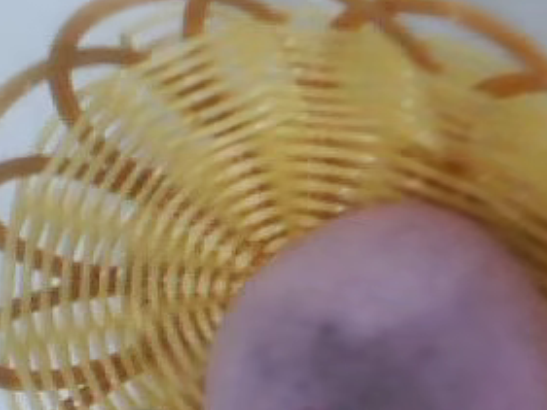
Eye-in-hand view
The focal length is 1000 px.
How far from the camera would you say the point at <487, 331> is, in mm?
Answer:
The depth is 154 millimeters.
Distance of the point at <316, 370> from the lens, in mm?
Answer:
Depth: 156 millimeters.
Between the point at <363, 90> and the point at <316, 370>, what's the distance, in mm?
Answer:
They're about 48 millimeters apart.
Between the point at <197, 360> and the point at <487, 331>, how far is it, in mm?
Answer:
About 69 millimeters, straight-line.
